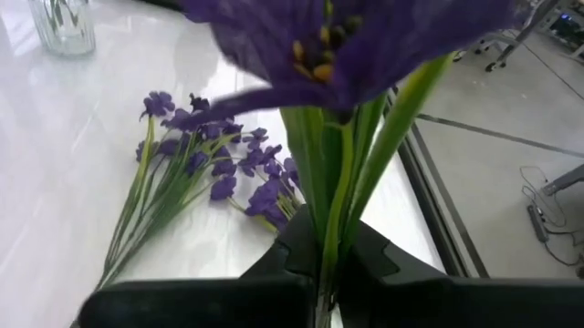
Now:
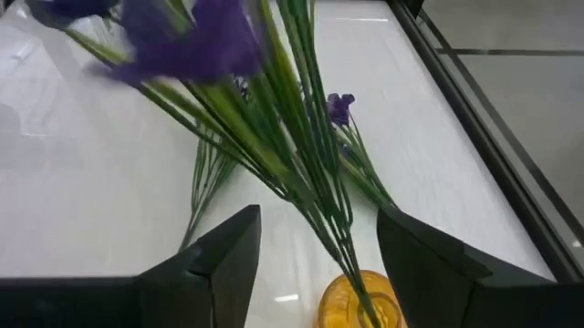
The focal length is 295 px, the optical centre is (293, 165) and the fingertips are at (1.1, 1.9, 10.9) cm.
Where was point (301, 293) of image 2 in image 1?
out of view
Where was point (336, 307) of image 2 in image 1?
out of view
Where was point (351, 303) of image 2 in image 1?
out of view
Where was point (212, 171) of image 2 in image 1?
[143, 219]
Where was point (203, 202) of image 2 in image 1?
[123, 259]
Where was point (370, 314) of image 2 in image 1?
out of view
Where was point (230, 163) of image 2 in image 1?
[170, 209]
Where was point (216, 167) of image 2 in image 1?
[150, 214]
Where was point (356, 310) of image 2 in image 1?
out of view
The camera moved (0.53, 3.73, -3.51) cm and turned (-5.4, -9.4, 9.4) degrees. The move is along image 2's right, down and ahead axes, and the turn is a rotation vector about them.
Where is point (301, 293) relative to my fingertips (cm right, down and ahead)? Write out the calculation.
Match in image 1: out of view, so can't triangulate
Estimated depth ≈ 28.7 cm
Right of the camera = (x − centre x) × depth ÷ focal length = (301 − 293) × 28.7 ÷ 295 = 0.8 cm
Down from the camera = (y − centre y) × depth ÷ focal length = (293 − 165) × 28.7 ÷ 295 = 12.5 cm
From the fingertips = (right, down, depth) − fingertips = (0.8, 12.5, 28.7) − (1.1, 1.9, 10.9) = (-0.3, 10.6, 17.8) cm
Between the fingers? no
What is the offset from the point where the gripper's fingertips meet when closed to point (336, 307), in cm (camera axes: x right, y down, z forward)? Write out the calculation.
Match in image 1: out of view, so can't triangulate
Estimated depth ≈ 20.0 cm
Right of the camera = (x − centre x) × depth ÷ focal length = (336 − 293) × 20.0 ÷ 295 = 2.9 cm
Down from the camera = (y − centre y) × depth ÷ focal length = (307 − 165) × 20.0 ÷ 295 = 9.6 cm
From the fingertips = (right, down, depth) − fingertips = (2.9, 9.6, 20.0) − (1.1, 1.9, 10.9) = (1.8, 7.7, 9.1) cm
Between the fingers? no
